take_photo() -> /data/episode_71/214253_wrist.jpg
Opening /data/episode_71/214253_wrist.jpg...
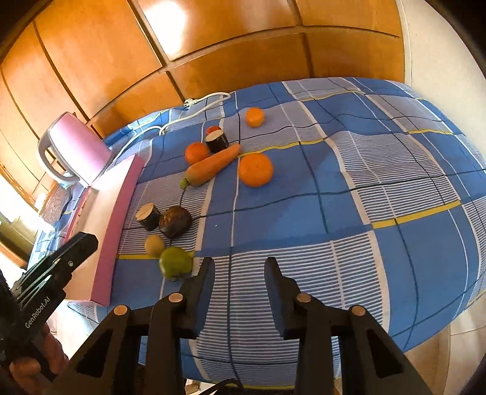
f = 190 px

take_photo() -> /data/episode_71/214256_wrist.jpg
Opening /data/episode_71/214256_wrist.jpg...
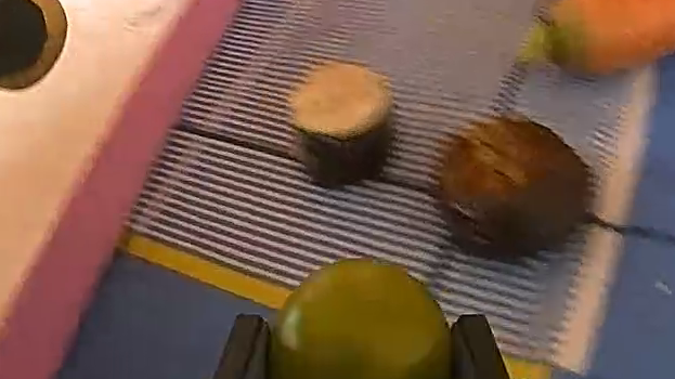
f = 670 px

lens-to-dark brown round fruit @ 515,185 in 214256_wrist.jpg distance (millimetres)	161
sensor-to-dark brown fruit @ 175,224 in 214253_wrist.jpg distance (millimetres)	196
